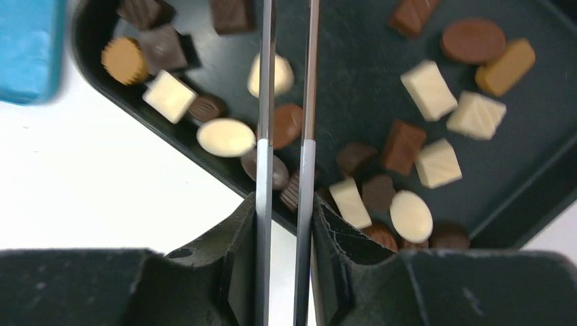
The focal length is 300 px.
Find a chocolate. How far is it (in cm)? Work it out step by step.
Position in the image: (407, 136)
Opposite edges: (393, 170), (412, 124)
Span in pixels = √((412 - 393)² + (170 - 124)²) = 50 px
Real span ≈ 3.4 cm
Distance = focal length × real span / span in pixels = 300 × 3.4 / 50 = 20.4 cm
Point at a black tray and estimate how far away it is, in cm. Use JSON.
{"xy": [516, 189], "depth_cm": 22.0}
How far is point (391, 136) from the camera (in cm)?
21.1
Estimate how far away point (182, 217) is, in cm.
24.6
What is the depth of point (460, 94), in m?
0.207
